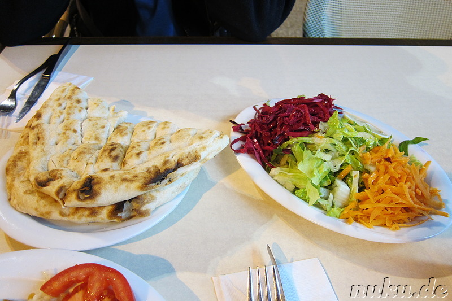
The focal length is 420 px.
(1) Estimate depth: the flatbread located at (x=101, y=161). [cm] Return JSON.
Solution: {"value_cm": 38}
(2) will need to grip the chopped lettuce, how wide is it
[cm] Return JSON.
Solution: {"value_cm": 11}
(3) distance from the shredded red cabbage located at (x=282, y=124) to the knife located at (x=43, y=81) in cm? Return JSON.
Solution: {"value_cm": 32}
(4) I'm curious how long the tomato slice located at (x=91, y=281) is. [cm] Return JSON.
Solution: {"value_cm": 6}
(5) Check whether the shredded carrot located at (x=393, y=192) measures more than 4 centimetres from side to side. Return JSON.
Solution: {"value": true}
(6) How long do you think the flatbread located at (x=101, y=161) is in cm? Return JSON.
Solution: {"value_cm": 20}
